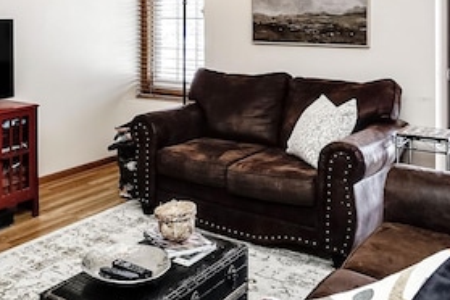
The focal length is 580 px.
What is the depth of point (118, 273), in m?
2.067
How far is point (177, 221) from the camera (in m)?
2.391
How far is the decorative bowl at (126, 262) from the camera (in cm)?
218.6
